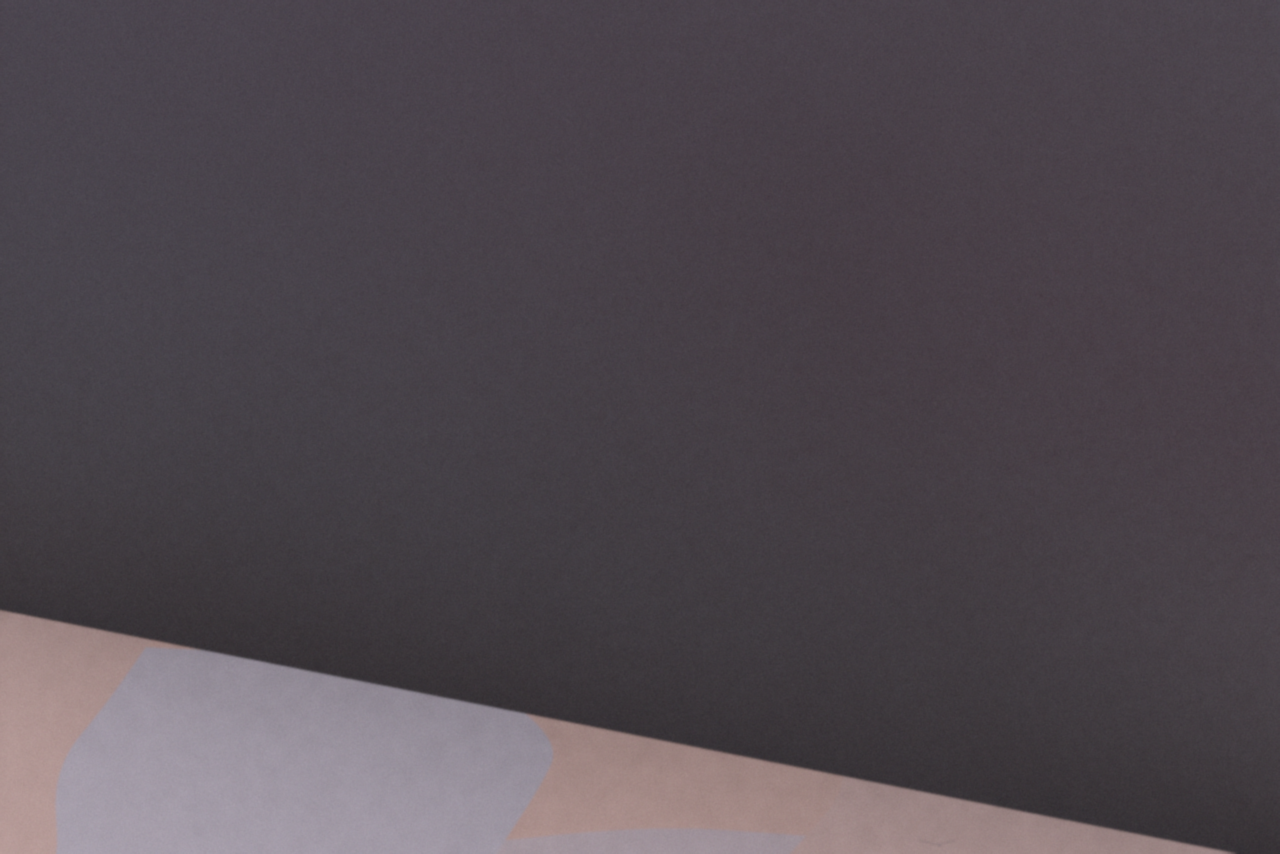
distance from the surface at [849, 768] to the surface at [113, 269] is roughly 14.7 cm
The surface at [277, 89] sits 57.3 cm from the camera.
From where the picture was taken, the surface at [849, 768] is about 55.6 cm away.
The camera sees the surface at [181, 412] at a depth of 59.7 cm.
